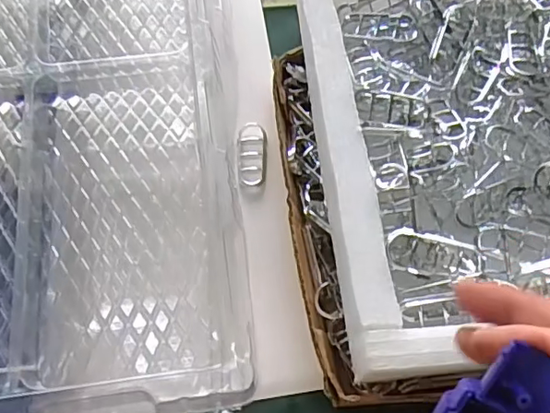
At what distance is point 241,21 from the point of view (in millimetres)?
459

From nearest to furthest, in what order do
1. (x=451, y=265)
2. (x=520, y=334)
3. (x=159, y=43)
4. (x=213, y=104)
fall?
(x=520, y=334) → (x=451, y=265) → (x=213, y=104) → (x=159, y=43)

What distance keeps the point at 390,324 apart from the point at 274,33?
0.277 meters

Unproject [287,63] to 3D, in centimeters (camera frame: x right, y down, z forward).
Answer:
(0.9, -10.2, 39.6)

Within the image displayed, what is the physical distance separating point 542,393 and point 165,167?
23.2 centimetres

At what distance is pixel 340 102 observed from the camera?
33.2 cm

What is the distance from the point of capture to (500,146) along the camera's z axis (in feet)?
1.098

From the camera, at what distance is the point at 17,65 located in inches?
14.63

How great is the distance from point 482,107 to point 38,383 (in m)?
0.298

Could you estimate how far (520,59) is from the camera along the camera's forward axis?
35.6cm

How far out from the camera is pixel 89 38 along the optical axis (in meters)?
0.382

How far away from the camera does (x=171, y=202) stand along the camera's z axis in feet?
1.079

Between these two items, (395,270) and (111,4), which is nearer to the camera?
(395,270)

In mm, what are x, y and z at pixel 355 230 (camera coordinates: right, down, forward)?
(43, 13, 298)

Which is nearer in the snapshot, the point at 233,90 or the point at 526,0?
the point at 526,0

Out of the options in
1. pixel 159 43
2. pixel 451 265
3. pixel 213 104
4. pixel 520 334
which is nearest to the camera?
pixel 520 334

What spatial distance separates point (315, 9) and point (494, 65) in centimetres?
12.0

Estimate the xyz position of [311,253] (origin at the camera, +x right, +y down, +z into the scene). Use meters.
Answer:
(0.023, 0.030, 0.354)

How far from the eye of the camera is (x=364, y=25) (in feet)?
1.214

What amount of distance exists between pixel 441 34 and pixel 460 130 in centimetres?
6.7

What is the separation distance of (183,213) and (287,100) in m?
0.126

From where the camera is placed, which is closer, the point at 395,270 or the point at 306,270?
the point at 395,270

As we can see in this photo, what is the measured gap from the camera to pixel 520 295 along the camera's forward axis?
223 millimetres
